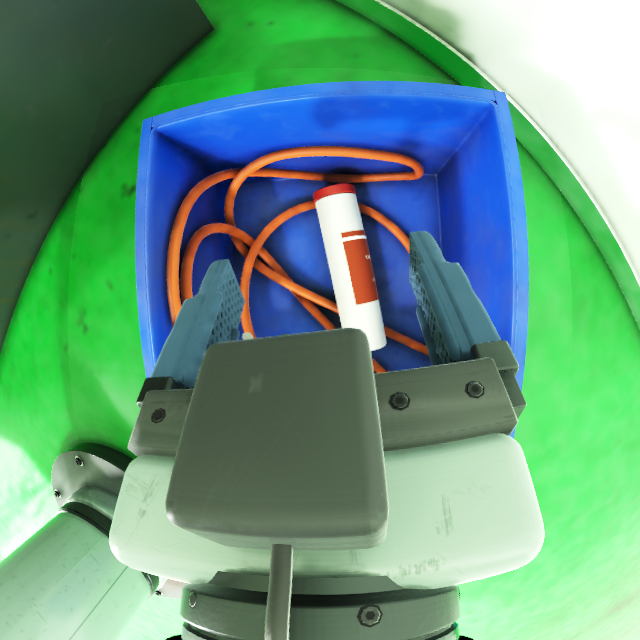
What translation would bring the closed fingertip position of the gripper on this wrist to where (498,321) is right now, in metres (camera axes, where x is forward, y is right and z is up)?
(0.099, 0.158, -0.027)

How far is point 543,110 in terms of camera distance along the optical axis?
0.992ft

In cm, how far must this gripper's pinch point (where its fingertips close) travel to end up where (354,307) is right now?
23.7

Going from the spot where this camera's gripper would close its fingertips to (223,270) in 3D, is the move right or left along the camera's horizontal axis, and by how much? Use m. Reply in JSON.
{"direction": "left", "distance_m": 0.046}

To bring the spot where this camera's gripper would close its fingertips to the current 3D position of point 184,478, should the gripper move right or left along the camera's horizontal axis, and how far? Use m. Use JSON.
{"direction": "left", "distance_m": 0.020}

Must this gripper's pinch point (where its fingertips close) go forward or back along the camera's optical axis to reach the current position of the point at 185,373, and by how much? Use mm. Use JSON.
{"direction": "back", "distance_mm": 57}

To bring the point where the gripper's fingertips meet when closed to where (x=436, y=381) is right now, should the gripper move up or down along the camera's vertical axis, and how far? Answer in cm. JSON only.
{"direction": "down", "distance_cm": 4.0}

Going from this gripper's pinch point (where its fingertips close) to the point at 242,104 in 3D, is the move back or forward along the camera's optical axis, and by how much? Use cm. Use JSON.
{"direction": "forward", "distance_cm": 7.1}

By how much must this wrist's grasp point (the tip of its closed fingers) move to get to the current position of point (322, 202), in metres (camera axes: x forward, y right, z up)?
(0.224, 0.003, 0.120)

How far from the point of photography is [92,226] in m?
0.490

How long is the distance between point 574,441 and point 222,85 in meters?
0.911

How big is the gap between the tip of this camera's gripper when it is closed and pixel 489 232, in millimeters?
198

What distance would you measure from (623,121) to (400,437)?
1.435 ft

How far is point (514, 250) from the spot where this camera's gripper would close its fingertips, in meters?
0.171

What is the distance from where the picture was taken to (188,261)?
308 mm

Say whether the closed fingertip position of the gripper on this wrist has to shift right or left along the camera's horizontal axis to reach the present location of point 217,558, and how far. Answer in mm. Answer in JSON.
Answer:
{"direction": "left", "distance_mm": 20}

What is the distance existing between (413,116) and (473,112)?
0.057m

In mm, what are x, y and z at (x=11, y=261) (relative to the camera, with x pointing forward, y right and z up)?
(449, -654, 124)

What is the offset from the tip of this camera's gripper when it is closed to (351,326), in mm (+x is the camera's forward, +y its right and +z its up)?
(240, 38, -34)

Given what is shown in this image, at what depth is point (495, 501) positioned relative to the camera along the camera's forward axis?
46 mm
